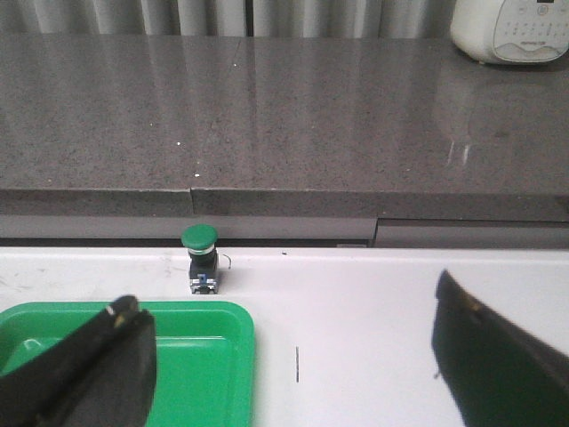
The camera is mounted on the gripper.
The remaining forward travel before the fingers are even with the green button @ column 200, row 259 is 326 mm.
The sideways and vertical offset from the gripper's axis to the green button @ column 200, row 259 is 94 mm left and 153 mm down.
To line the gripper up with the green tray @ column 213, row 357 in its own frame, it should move 72 mm left and 225 mm down.
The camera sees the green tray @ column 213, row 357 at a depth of 436 mm.
